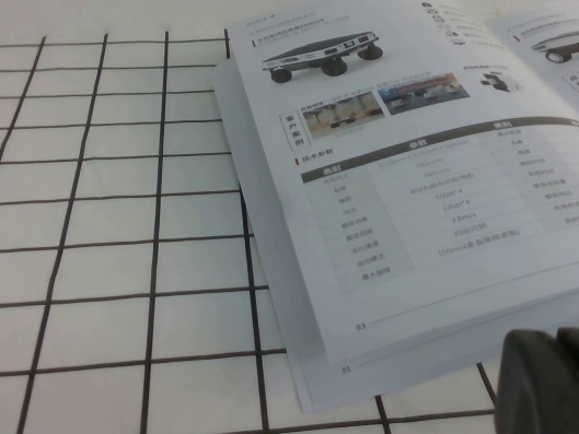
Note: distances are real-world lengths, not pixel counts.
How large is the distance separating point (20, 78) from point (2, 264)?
0.20 metres

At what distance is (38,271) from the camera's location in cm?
34.8

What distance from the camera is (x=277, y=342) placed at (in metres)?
0.31

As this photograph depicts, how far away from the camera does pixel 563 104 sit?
1.240 feet

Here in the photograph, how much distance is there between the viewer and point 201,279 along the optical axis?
34.3 cm

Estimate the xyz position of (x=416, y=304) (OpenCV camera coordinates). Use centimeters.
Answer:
(5.3, 3.7, 27.7)

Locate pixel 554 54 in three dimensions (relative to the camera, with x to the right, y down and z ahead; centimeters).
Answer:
(18.6, -11.5, 46.6)

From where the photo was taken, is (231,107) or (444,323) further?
(231,107)

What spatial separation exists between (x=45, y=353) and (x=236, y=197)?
0.14 metres

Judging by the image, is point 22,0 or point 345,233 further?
point 22,0

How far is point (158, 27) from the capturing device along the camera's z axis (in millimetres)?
567

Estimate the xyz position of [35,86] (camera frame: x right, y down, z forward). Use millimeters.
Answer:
(-188, -97, 492)

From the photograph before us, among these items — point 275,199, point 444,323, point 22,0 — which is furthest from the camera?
point 22,0

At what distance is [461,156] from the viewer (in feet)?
1.09

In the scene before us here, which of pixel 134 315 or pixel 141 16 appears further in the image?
pixel 141 16

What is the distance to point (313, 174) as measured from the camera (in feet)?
1.14

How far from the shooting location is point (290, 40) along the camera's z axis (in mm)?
450

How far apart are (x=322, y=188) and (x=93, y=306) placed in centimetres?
12.9

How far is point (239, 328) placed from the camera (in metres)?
0.32

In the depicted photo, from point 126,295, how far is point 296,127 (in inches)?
5.26

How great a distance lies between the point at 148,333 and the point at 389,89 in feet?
0.64

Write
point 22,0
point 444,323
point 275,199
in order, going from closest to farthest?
point 444,323
point 275,199
point 22,0

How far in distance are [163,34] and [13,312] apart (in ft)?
1.01
